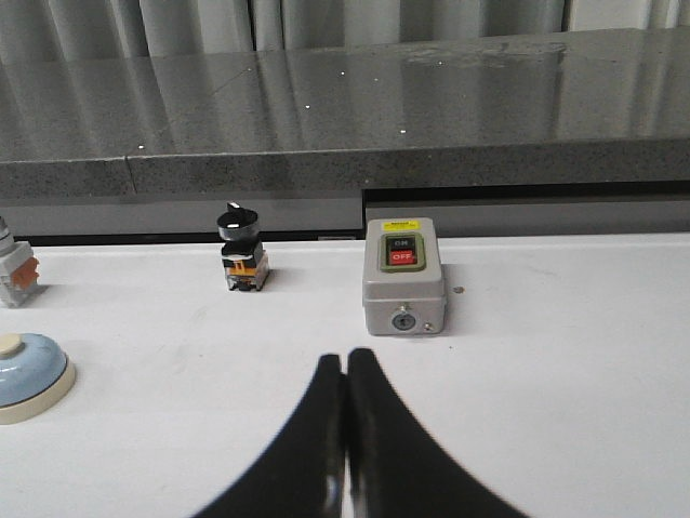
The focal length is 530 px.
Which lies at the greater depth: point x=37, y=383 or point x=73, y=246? point x=73, y=246
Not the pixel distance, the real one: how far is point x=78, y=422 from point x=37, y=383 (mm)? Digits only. 38
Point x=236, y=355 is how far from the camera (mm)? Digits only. 390
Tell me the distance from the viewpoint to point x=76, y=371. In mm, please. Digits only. 388
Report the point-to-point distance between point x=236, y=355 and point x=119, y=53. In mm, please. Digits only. 1008
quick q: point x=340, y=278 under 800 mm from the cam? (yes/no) yes
